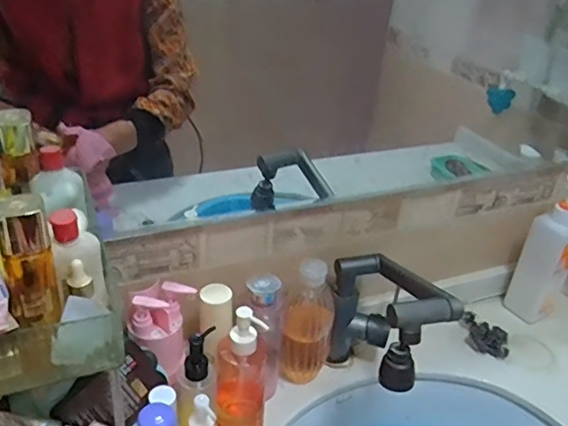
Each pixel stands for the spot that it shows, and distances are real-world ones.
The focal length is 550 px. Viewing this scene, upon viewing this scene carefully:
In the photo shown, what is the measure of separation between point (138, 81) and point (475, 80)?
834 mm

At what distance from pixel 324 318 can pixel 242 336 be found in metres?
0.154

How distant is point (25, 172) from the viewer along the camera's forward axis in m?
0.636

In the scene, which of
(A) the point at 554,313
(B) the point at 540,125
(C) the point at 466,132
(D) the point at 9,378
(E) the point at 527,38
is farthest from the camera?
(C) the point at 466,132

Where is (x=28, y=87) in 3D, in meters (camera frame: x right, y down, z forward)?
(-0.539, -0.265, 1.137)

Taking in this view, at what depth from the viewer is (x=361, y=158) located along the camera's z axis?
4.699ft

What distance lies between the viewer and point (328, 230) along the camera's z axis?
0.752m

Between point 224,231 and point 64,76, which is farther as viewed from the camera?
point 64,76

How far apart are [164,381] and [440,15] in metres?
1.194

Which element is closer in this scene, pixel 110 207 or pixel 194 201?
pixel 110 207

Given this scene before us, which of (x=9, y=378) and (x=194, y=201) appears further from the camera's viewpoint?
(x=194, y=201)

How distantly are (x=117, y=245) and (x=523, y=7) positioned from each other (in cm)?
91.1

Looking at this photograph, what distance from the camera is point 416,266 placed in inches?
39.01

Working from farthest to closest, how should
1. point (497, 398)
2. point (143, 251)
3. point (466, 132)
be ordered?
point (466, 132), point (497, 398), point (143, 251)

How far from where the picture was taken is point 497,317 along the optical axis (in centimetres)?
90.7

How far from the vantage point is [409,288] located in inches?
27.46

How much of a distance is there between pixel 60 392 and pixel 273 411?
13.90 inches

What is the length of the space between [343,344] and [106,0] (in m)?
0.786

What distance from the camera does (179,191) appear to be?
1.184 meters

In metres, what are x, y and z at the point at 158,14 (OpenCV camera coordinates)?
(-0.254, -0.399, 1.098)

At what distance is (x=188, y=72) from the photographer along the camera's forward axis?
1160 mm

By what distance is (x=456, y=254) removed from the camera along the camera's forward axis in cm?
95.8

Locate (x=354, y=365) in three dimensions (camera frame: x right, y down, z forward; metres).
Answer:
(0.104, 0.227, 0.829)
